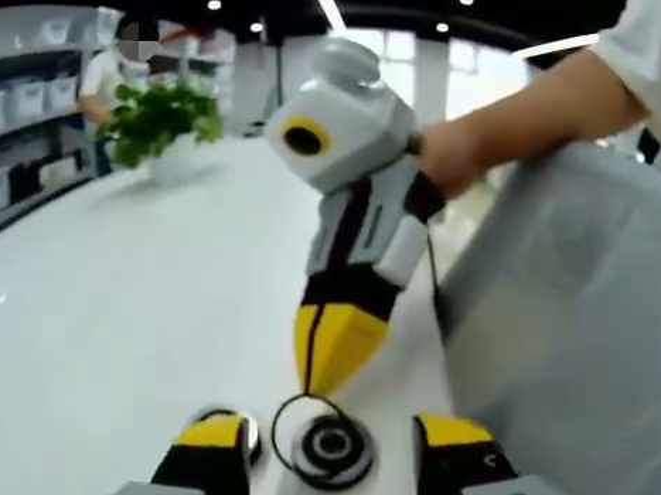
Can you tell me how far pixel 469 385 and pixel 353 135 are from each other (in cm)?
19.9

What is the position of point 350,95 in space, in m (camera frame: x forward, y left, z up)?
(0.144, -0.011, 0.080)

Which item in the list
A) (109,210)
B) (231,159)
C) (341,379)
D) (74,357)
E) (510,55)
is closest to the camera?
(341,379)

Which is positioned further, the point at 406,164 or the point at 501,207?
the point at 501,207

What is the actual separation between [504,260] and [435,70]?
5.130 m

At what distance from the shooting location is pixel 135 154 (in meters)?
0.643

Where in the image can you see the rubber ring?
(276, 429)

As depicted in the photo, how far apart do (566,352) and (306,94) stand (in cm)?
21.3

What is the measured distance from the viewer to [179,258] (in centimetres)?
34.5

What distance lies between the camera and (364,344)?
5.32 inches

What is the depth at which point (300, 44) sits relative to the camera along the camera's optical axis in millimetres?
4309

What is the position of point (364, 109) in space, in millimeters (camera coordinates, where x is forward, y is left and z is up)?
(143, -17, 71)

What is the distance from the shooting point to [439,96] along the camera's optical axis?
14.029 ft

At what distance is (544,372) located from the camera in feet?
0.478

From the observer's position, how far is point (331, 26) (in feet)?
13.431

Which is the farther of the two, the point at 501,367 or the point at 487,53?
the point at 487,53

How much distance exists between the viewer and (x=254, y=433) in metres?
0.134

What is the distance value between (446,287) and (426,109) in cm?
494.2
